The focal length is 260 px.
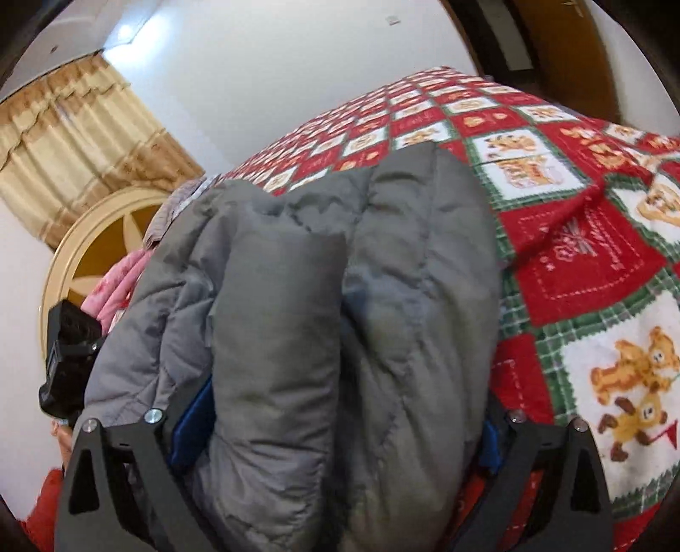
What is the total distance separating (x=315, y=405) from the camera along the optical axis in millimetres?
76

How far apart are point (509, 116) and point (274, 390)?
1.212ft

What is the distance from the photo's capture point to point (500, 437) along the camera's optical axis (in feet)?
0.201

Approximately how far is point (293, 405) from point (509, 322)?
0.113 metres

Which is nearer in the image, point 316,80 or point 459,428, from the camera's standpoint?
point 459,428

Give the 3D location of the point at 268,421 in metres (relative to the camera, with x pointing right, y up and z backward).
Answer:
(-0.019, -0.039, -0.070)

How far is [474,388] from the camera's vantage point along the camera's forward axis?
76 millimetres

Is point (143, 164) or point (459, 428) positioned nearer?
point (459, 428)

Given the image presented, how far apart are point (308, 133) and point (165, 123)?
1.793 m

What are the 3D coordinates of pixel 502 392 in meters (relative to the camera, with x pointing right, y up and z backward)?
(0.079, -0.048, -0.097)

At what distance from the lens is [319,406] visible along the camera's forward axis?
0.076 metres

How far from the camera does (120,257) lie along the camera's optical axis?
3.966 ft

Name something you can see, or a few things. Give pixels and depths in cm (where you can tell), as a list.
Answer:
- round headboard (94, 246)
- blanket (587, 263)
- curtain (77, 140)
- pink cloth (115, 289): 76.3 cm

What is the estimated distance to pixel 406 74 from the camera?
1.354 metres

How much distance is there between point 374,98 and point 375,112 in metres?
0.265

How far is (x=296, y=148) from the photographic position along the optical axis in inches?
25.46

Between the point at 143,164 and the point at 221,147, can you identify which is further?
the point at 221,147

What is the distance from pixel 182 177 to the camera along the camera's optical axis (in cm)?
163.4
